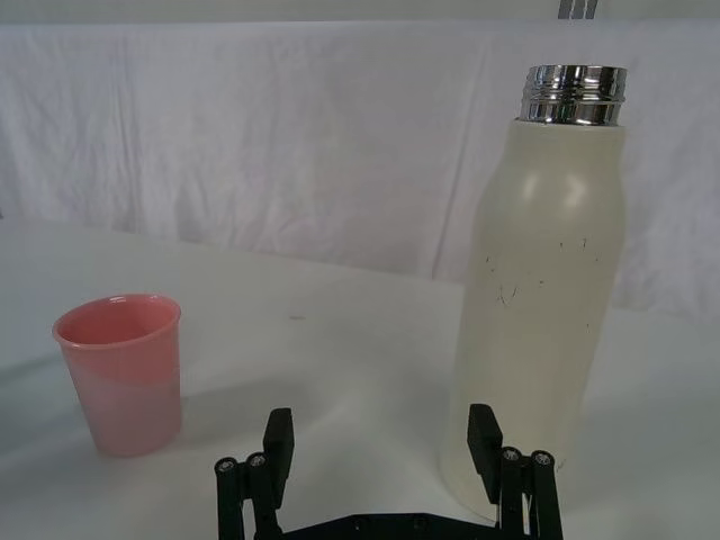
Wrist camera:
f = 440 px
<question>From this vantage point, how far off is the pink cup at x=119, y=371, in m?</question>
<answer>0.241 metres from the camera.</answer>
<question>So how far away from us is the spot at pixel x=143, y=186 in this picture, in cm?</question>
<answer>I'd say 73.6 centimetres.</answer>
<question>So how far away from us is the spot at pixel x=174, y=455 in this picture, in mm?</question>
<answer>Roughly 275 millimetres.</answer>
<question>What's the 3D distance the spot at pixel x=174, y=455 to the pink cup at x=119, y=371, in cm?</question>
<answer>I get 7.0 centimetres.</answer>
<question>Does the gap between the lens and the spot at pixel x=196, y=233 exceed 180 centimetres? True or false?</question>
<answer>false</answer>
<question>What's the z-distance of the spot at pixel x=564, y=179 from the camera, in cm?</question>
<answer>Maybe 17.4 centimetres.</answer>
